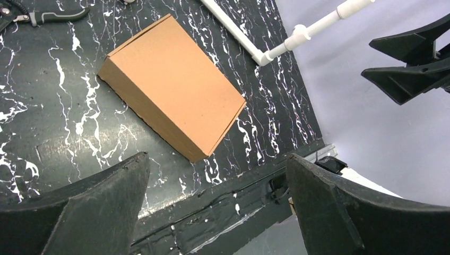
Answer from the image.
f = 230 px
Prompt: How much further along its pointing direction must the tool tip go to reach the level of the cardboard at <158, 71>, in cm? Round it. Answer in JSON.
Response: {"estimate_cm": 28}

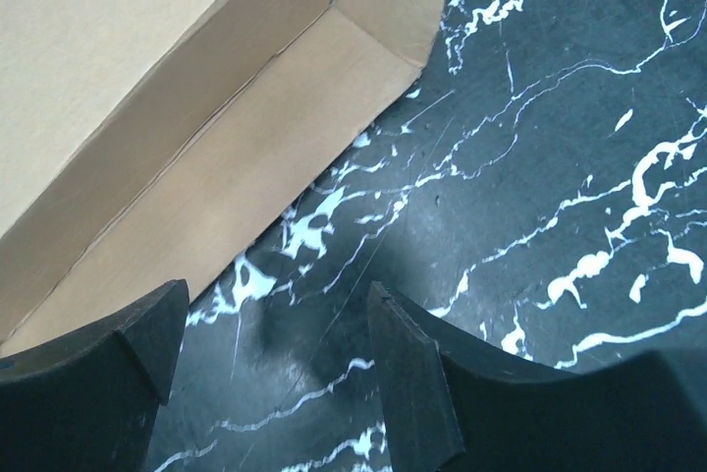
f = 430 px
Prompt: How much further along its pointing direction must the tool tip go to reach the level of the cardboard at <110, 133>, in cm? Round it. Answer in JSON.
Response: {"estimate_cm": 5}

